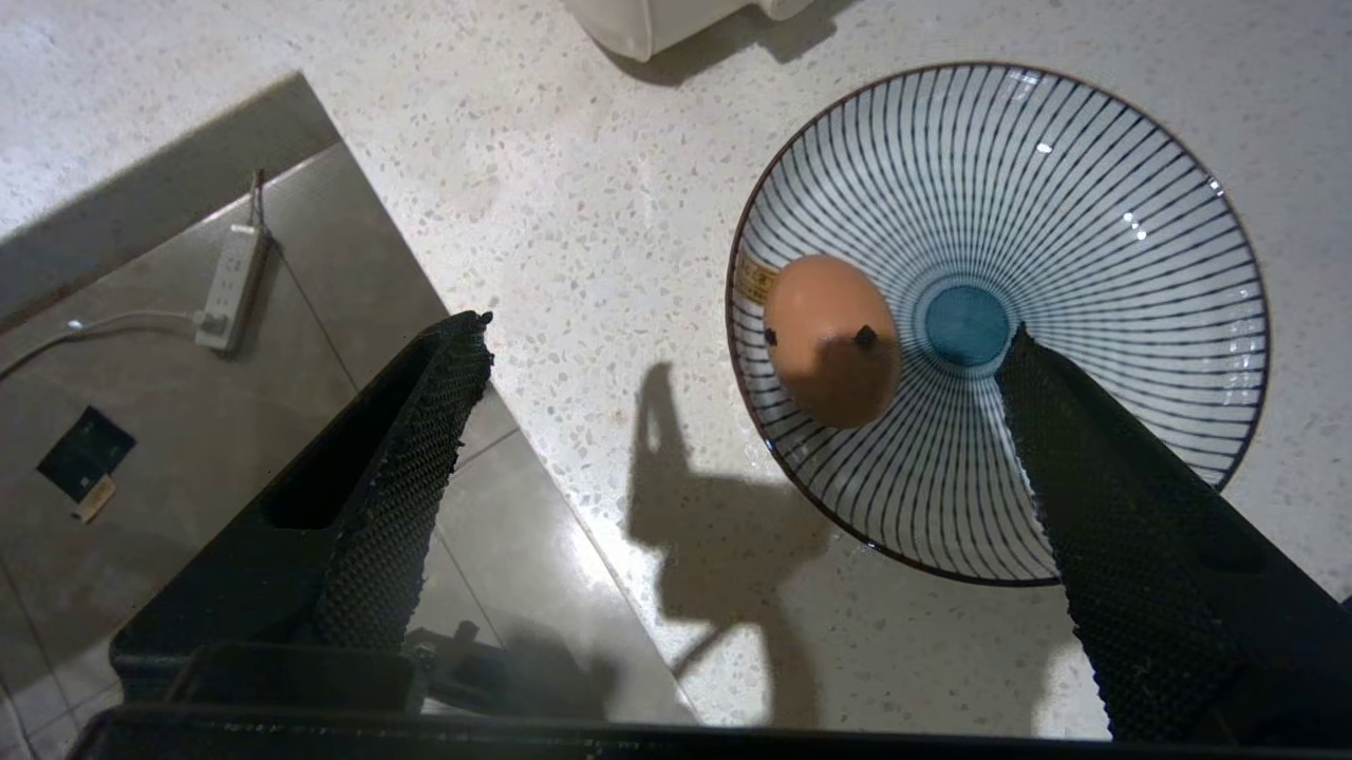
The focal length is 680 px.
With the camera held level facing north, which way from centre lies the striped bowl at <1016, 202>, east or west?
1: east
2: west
1: east
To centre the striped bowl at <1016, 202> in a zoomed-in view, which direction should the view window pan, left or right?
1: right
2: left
1: right
